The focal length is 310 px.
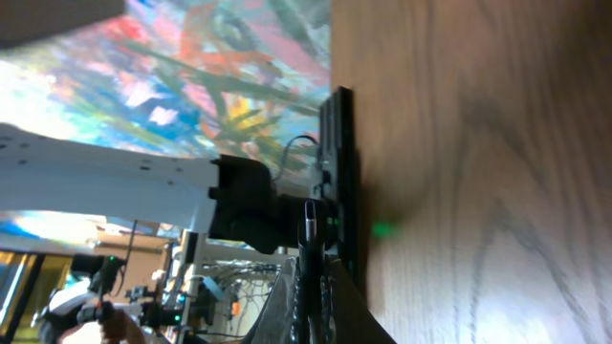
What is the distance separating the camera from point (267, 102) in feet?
3.68

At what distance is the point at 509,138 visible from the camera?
221 mm

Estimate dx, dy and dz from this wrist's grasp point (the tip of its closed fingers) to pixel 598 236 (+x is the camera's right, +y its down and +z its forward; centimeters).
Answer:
(15.9, 0.1, 7.0)

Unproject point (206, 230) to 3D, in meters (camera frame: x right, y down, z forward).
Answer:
(-0.093, 0.058, 0.296)

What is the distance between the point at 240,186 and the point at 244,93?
2.739ft

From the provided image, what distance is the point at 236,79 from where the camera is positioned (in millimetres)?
1025

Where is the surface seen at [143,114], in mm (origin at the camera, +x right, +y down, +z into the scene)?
(-632, -224, 1227)

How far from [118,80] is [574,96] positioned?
1.21m

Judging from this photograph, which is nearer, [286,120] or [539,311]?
[539,311]

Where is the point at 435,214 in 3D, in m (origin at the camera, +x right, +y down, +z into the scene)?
(0.114, 0.038, 0.266)

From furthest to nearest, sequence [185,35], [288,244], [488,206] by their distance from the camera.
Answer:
[185,35] > [288,244] > [488,206]

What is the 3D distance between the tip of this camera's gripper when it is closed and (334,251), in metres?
0.26

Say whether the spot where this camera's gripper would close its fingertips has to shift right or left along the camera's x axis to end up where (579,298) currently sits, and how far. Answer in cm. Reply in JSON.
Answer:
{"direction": "right", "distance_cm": 15.0}

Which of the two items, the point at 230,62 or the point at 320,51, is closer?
the point at 320,51

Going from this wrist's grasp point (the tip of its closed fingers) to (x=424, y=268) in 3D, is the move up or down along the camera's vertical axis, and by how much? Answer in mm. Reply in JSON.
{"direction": "down", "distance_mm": 49}

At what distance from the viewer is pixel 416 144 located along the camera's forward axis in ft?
1.00

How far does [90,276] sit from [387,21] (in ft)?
3.18

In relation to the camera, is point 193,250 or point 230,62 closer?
point 230,62

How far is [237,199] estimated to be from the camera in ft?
1.01

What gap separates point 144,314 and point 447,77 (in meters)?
1.38

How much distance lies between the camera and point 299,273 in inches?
3.38

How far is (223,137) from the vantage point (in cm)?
134.6

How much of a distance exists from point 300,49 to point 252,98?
29.4 centimetres

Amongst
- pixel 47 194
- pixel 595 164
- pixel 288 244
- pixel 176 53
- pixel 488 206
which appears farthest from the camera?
pixel 176 53

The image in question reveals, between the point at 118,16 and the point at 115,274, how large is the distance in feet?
2.36

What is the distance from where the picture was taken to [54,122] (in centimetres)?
132.3

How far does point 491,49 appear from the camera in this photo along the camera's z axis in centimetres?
25.1
